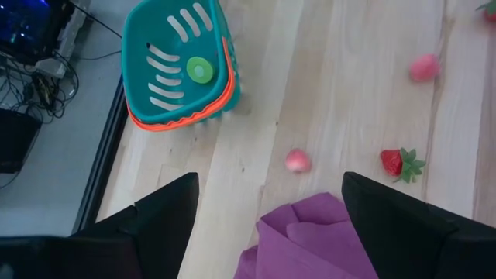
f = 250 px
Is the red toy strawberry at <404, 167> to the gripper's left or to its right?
Right
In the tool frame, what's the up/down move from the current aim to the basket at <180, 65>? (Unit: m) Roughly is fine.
Up 0.03 m
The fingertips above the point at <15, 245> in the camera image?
Yes
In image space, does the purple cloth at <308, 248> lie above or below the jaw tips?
Below
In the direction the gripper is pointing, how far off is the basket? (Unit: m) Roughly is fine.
0.38 m
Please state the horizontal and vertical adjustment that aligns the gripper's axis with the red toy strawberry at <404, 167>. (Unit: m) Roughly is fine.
Right 0.16 m; down 0.06 m
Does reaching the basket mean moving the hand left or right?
Left
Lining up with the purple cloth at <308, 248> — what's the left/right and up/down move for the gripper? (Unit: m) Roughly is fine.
Right 0.05 m; down 0.13 m
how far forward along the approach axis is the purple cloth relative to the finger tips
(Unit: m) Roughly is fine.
0.11 m
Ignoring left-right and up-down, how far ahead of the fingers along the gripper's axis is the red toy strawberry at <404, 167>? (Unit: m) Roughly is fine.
0.15 m
